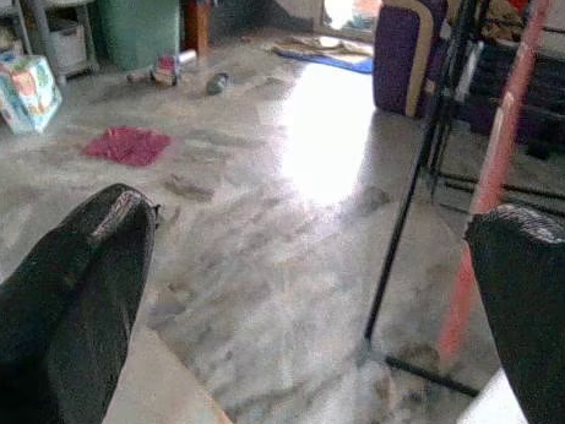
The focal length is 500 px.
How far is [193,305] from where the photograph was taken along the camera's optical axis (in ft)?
3.642

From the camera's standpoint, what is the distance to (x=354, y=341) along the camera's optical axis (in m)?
1.065

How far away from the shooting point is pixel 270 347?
40.68 inches

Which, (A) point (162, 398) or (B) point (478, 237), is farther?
(A) point (162, 398)

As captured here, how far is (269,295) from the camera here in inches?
45.40

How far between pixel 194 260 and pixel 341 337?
1.339 ft

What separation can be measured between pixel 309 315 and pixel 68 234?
3.503 feet

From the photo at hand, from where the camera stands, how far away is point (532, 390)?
0.084 metres

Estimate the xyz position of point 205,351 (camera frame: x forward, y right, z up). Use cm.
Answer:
(101.5, -15.8, -28.3)

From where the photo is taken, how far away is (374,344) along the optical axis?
105.9cm

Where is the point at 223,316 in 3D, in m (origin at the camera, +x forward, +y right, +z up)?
(1.091, -0.130, -0.229)

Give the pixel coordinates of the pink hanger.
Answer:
(500, 164)

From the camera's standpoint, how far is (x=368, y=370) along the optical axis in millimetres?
1007

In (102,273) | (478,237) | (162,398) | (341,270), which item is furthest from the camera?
(341,270)

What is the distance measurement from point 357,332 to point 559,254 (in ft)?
3.437

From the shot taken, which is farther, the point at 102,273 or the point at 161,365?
the point at 161,365

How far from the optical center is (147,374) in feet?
3.144

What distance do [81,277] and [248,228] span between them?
1289mm
